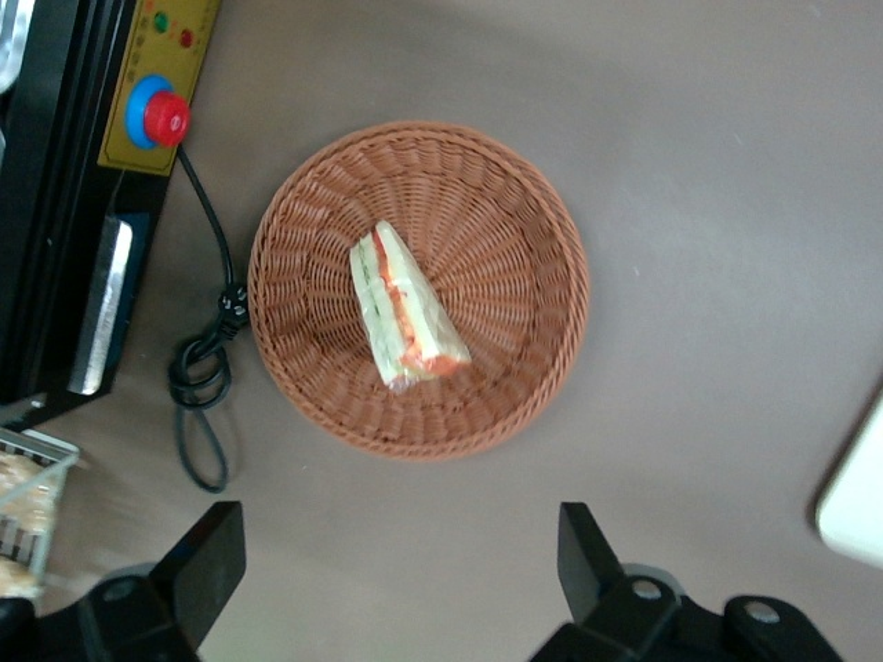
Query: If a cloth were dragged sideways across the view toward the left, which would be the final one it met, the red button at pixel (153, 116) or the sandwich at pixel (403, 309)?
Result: The red button
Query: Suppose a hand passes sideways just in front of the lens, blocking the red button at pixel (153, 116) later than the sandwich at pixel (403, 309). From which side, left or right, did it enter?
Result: Right
